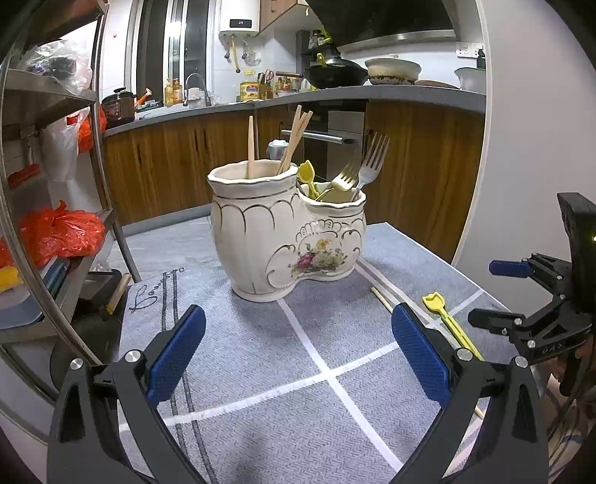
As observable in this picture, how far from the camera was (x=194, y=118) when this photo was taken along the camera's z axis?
49.50 inches

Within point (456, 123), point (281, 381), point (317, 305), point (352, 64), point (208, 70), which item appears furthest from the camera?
point (208, 70)

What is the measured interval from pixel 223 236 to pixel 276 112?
1.217m

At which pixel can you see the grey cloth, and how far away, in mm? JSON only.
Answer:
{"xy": [262, 358], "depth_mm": 182}

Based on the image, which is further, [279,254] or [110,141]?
[110,141]

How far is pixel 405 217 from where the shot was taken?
0.619 metres

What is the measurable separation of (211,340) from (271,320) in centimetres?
6.3

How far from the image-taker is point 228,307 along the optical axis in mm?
234

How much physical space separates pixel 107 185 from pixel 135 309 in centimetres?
67.6

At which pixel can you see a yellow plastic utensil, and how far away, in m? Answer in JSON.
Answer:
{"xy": [308, 175], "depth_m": 0.279}

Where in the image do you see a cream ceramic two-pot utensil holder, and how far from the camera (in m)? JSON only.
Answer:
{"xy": [284, 230], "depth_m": 0.201}

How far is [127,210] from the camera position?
1293 mm

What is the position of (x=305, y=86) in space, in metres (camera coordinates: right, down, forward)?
(0.059, -1.254, 1.570)

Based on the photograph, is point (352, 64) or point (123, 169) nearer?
point (352, 64)

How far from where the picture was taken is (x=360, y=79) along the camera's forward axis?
0.959 m

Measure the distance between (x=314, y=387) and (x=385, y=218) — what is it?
2.057 ft

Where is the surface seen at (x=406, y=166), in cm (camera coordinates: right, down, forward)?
(29.9, -20.9, 56.3)

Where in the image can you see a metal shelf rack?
[53,89]

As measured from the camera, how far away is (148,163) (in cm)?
123.4

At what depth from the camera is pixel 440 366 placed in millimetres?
61

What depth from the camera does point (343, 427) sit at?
0.415 ft
